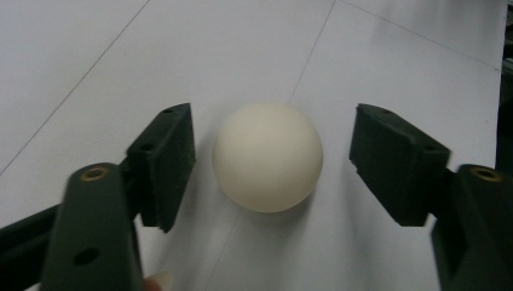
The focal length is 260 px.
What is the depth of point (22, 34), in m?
0.124
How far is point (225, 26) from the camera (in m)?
0.142
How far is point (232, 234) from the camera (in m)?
0.106
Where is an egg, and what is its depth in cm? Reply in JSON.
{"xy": [269, 157], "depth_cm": 8.0}
